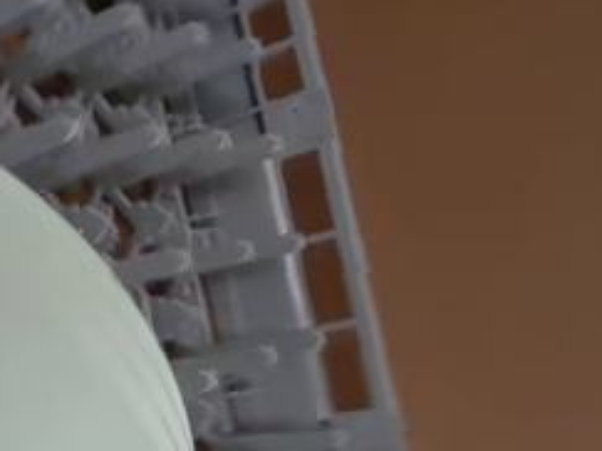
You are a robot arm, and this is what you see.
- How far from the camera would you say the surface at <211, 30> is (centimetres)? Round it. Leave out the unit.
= 50
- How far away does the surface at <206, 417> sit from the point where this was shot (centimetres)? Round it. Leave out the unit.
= 45
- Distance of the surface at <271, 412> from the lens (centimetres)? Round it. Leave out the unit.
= 49
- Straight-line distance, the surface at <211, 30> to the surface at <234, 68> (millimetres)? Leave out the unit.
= 30
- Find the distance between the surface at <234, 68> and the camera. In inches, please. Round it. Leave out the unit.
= 19
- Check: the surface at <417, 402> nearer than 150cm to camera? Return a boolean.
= True
